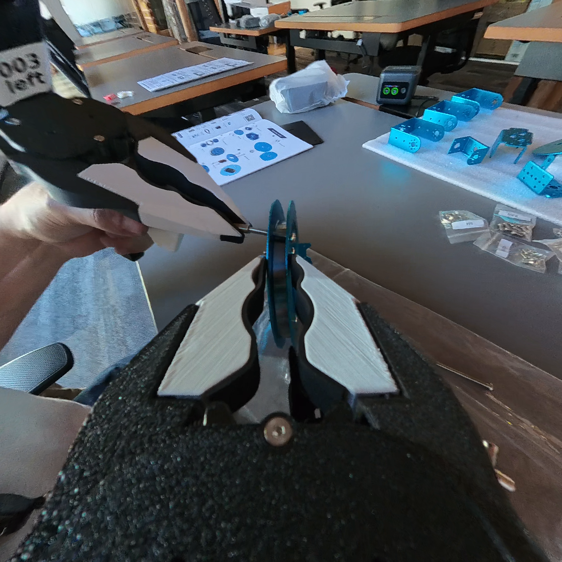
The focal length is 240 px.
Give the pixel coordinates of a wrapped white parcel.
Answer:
(307,88)

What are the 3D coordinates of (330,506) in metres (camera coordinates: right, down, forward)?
(0.009, 0.040, 0.041)

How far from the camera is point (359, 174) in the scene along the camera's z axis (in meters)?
0.389

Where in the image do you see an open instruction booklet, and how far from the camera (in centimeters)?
[243, 146], 50.0 centimeters

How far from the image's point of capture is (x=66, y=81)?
4.562ft

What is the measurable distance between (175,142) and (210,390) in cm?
19.0

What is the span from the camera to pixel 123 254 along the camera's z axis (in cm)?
23.2

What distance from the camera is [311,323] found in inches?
3.37

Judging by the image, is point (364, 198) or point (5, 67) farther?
point (364, 198)

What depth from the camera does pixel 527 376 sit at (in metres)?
0.184

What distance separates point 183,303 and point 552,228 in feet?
1.413

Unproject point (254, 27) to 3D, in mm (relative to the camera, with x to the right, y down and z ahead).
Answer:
(-246, -2355, 2187)

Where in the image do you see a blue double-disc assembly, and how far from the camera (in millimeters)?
(278, 291), 144 millimeters

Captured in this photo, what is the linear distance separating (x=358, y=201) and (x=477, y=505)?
0.349 m

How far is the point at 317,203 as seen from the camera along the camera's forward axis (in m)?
0.355

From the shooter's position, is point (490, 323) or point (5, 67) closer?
point (5, 67)

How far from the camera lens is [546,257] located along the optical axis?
245mm

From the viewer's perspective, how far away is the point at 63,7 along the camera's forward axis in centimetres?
421.4

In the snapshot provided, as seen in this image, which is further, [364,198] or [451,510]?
[364,198]

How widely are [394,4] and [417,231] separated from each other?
2203 mm
